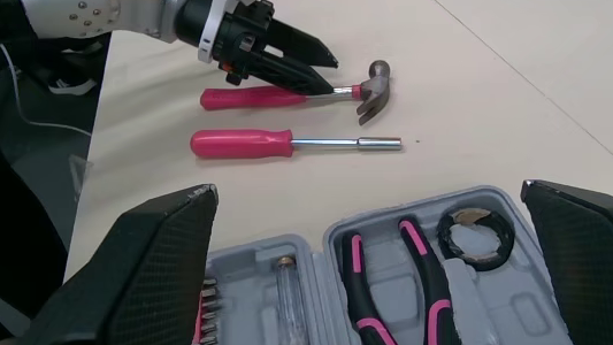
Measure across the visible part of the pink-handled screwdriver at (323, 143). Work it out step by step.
Actual size ≈ 16.9 cm
Endpoints: (190, 143), (400, 143)
Size in pixels = 400 - 190 = 210 px
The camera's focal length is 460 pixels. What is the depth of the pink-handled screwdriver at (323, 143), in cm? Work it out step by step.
Depth = focal length * actual size / size in pixels = 460 * 16.9 / 210 = 37.0 cm
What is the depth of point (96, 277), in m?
0.062
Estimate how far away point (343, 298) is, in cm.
25.2
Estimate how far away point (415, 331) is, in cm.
23.7
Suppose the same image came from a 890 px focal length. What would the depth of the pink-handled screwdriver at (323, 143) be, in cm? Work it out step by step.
Depth = focal length * actual size / size in pixels = 890 * 16.9 / 210 = 71.6 cm
